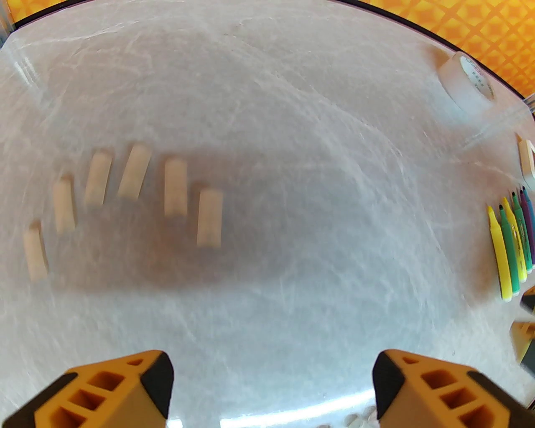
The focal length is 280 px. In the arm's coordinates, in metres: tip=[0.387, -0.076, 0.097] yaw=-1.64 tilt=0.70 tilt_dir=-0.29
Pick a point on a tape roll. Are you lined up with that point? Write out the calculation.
Tape roll: at (463, 79)
Going straight down, the gripper lands at: (227, 321)
Gap right in the image ≈ 0.275 m
Gap up in the image ≈ 0.256 m
Image right, in the arm's axes = (cos(yaw), sin(yaw)) = (cos(-1.64), sin(-1.64)) = (-0.069, -0.998)
Image up, in the arm's axes = (-sin(yaw), cos(yaw)) = (0.998, -0.069)
Move = gap right * image right + gap up * image up = 0.275 * (-0.069, -0.998) + 0.256 * (0.998, -0.069) = (0.237, -0.292) m
Target = tip + move = (0.387, -0.076) + (0.237, -0.292) = (0.624, -0.368) m
Length of the move = sqrt(0.237^2 + (-0.292)^2) = 0.376 m
Lined up (within 0.02 m)? 0.376 >= 0.02, so no
